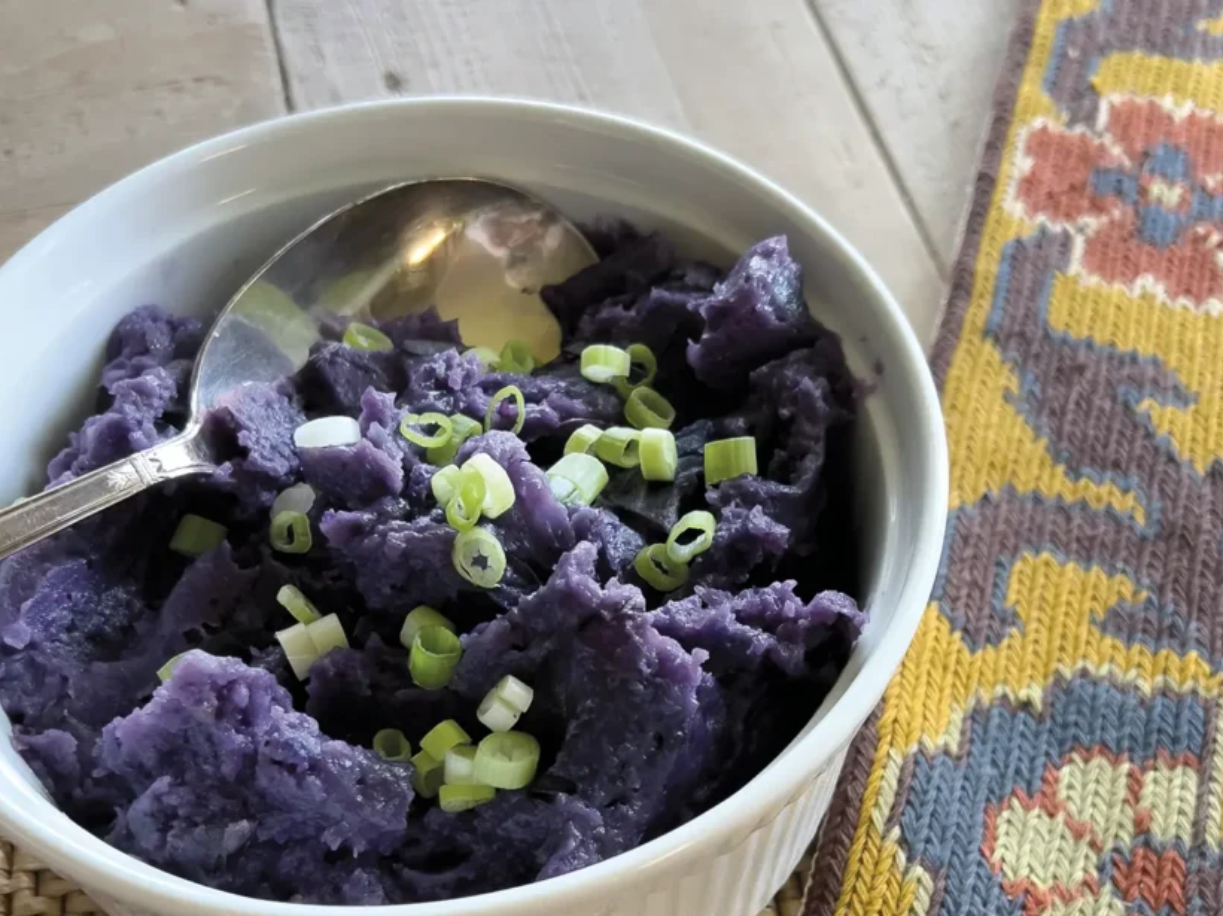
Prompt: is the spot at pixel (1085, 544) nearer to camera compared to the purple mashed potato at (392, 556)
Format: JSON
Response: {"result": false}

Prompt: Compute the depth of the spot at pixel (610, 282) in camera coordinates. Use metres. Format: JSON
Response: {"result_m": 0.385}

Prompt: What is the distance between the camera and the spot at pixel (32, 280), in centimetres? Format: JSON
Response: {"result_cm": 35.5}

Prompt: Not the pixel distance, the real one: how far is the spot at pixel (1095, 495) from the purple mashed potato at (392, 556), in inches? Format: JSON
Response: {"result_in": 6.3}

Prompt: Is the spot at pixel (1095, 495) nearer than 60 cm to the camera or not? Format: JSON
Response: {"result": true}

